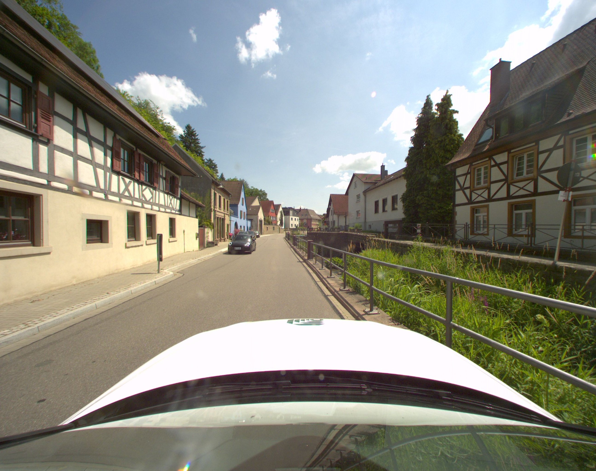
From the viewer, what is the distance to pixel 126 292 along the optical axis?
5719 mm

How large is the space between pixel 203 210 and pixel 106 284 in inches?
757

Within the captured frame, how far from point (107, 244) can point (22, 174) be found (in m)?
2.91

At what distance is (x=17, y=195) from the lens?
4838mm

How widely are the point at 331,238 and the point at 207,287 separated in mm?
15313

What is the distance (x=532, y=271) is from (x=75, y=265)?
11.9 m

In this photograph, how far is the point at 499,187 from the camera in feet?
42.7

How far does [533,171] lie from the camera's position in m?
11.3

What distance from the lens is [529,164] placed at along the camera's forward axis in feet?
39.0

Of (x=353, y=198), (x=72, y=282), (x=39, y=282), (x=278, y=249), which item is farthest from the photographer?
(x=353, y=198)

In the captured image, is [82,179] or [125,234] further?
[125,234]

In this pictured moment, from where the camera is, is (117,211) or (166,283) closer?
(166,283)

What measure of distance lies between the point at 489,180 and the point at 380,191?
54.3ft

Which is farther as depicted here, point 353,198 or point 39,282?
point 353,198

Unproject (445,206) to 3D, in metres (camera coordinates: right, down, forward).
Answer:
(11.62, -2.22, 18.06)

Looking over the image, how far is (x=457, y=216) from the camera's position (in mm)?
15981

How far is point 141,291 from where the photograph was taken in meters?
6.15

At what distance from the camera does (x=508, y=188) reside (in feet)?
41.0

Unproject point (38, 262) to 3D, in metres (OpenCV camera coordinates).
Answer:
(-6.09, 0.64, 5.16)

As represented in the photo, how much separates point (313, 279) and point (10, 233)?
7422 mm

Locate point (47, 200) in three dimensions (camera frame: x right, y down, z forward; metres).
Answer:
(-6.10, -0.79, 5.33)

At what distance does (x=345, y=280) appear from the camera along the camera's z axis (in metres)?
6.16

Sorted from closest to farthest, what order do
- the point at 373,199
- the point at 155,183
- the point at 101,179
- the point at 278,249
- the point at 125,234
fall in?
1. the point at 101,179
2. the point at 125,234
3. the point at 155,183
4. the point at 278,249
5. the point at 373,199
